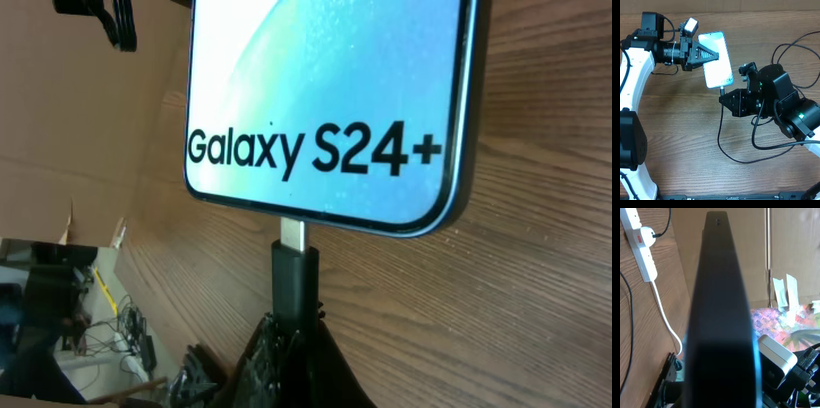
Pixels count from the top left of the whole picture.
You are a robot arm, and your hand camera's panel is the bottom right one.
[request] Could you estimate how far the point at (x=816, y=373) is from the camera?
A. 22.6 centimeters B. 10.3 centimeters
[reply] A
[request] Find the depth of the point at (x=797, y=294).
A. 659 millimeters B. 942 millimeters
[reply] B
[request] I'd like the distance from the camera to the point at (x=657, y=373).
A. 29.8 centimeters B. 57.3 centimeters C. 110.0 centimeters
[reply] B
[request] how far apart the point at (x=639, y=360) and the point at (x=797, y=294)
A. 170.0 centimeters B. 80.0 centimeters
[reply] B
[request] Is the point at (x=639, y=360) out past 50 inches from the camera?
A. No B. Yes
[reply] A
